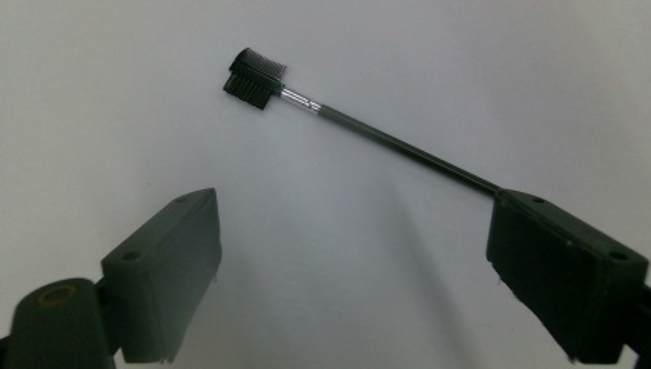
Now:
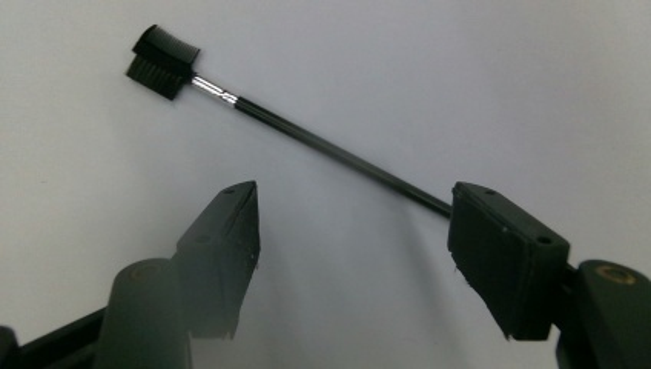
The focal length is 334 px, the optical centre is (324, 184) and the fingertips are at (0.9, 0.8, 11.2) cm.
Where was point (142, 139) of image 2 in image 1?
[234, 144]
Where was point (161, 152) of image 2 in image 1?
[252, 155]
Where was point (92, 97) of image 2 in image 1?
[193, 110]
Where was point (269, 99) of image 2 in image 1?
[348, 106]
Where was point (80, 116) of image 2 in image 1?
[181, 126]
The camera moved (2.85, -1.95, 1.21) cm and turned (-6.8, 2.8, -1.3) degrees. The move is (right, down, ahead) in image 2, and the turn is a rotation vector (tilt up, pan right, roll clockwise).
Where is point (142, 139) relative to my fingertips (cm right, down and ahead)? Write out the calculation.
In image 1: (234, 144)
Lens distortion: small
With the camera's turn undone = (234, 144) rotated by (6.8, -2.8, 1.3) degrees = (215, 100)
Shift in x = 215 - 142 = 73 px
Pixels from centre = 215 - 324 = -109 px
Depth = (focal length * move right - pixels from centre * move ahead) / shift = (334 * 2.85 - (-109) * 1.21) / 73 = (951.9 - (-131.89)) / 73 = 1083.79 / 73 = 14.8 cm
Right of the camera = (x - centre x) * depth / focal length = (142 - 324) * 14.8 / 334 = -8.1 cm
Down from the camera = (y - centre y) * depth / focal length = (139 - 184) * 14.8 / 334 = -2.0 cm
Offset = (right, down, depth) - fingertips = (-8.1, -2.0, 14.8) - (0.9, 0.8, 11.2) = (-9.0, -2.8, 3.6) cm
Between the fingers? no
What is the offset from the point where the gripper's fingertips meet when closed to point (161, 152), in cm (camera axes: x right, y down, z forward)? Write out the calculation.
In image 1: (252, 155)
Lens distortion: small
With the camera's turn undone = (252, 155) rotated by (6.8, -2.8, 1.3) degrees = (234, 112)
Shift in x = 234 - 161 = 73 px
Pixels from centre = 234 - 324 = -90 px
Depth = (focal length * move right - pixels from centre * move ahead) / shift = (334 * 2.85 - (-90) * 1.21) / 73 = (951.9 - (-108.9)) / 73 = 1060.8 / 73 = 14.5 cm
Right of the camera = (x - centre x) * depth / focal length = (161 - 324) * 14.5 / 334 = -7.1 cm
Down from the camera = (y - centre y) * depth / focal length = (152 - 184) * 14.5 / 334 = -1.4 cm
Offset = (right, down, depth) - fingertips = (-7.1, -1.4, 14.5) - (0.9, 0.8, 11.2) = (-8.0, -2.2, 3.3) cm
Between the fingers? no
